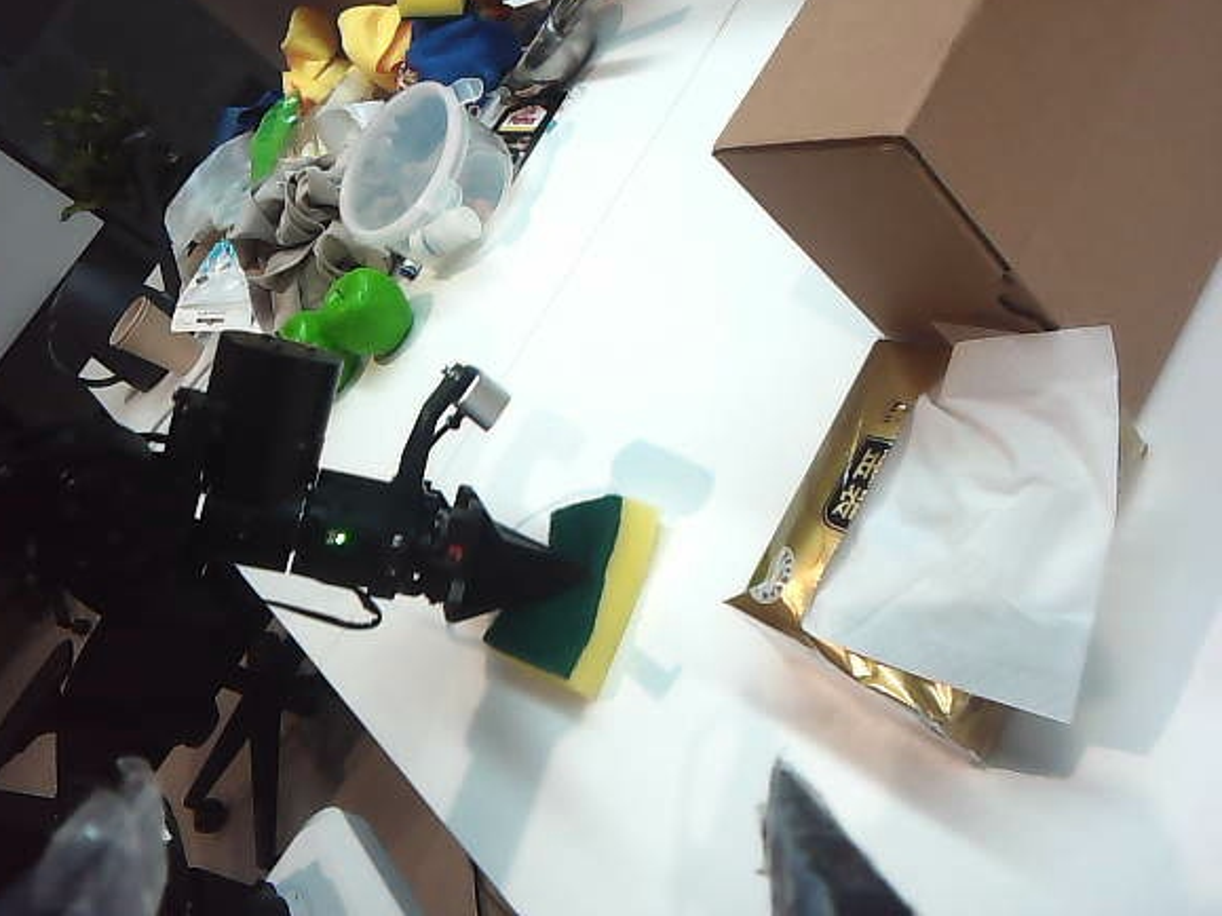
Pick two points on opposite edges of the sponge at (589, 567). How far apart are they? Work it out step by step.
Real span ≈ 10.5 cm
Edge pixels: (538, 670), (625, 496)
Apparent span = √((625 − 538)² + (670 − 496)²) = 195 px
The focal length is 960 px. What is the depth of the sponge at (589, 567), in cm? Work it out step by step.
Depth = focal length × real span ÷ apparent span = 960 × 10.5 ÷ 195 = 51.7 cm
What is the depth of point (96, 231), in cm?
373.3
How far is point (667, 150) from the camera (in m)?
0.738
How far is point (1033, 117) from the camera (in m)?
0.305
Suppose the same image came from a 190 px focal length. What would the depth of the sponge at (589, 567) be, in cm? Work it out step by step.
Depth = focal length × real span ÷ apparent span = 190 × 10.5 ÷ 195 = 10.2 cm
